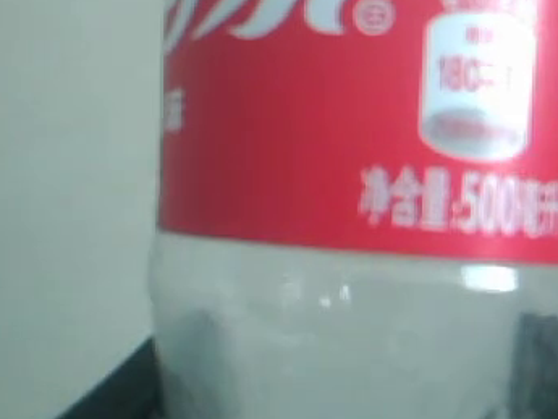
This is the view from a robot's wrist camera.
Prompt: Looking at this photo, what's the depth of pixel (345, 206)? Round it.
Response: About 7 cm from the camera.

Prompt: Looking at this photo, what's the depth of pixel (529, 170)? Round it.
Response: About 7 cm from the camera.

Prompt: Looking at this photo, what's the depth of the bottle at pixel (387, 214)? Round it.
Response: About 7 cm from the camera.

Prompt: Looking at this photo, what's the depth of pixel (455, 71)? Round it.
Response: About 7 cm from the camera.

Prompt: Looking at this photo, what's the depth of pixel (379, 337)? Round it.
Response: About 7 cm from the camera.

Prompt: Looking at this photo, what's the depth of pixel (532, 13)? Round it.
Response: About 7 cm from the camera.

